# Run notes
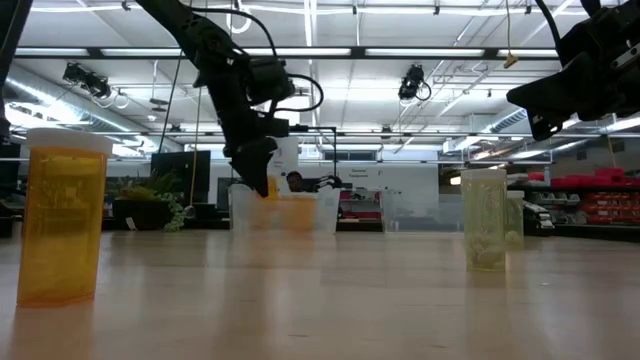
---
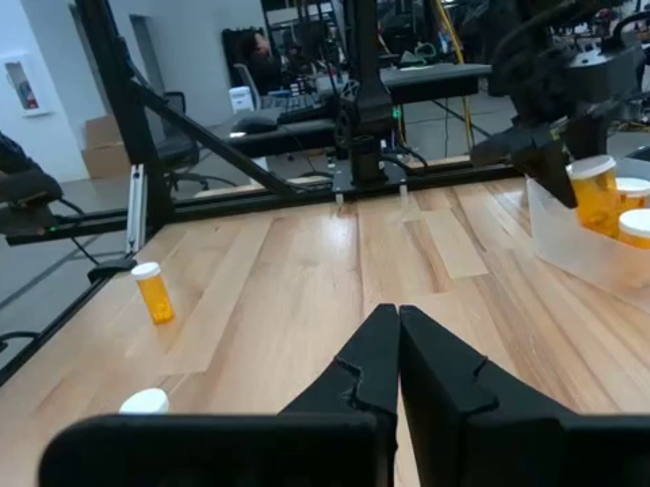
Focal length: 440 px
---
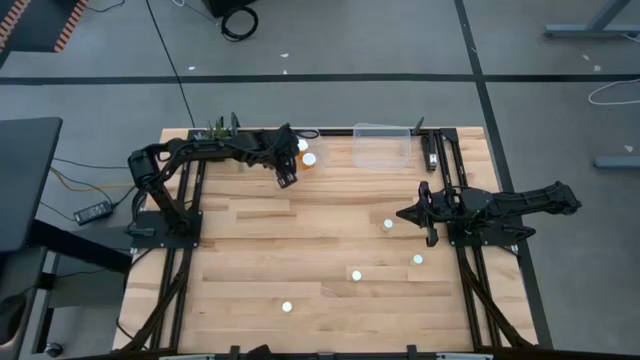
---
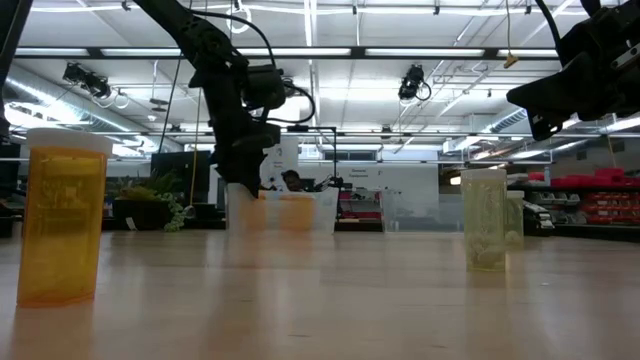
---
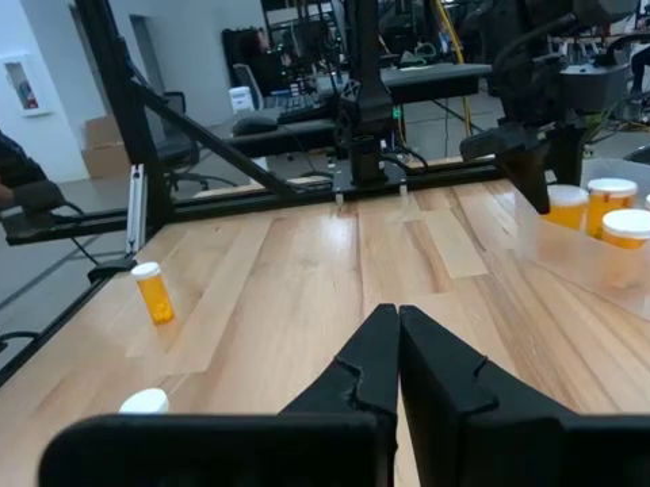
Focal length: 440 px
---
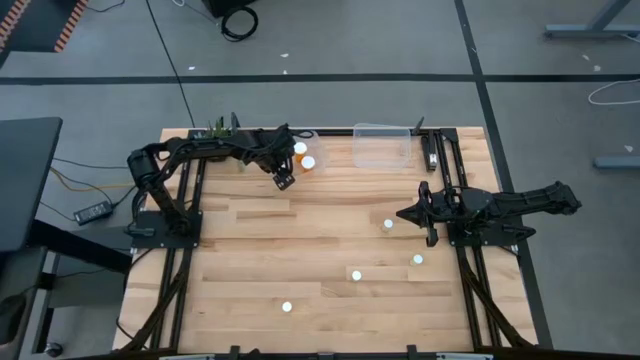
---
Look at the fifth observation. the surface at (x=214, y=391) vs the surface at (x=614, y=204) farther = the surface at (x=614, y=204)
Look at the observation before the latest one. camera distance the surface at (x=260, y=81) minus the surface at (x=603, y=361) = 357.1 centimetres
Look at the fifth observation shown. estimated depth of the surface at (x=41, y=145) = 476.6 centimetres
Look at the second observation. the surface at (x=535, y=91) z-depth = 38.6 centimetres
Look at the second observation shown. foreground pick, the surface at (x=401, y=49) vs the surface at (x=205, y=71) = the surface at (x=401, y=49)
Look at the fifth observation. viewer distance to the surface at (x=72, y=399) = 37.1 centimetres
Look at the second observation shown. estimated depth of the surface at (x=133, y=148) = 72.1 centimetres
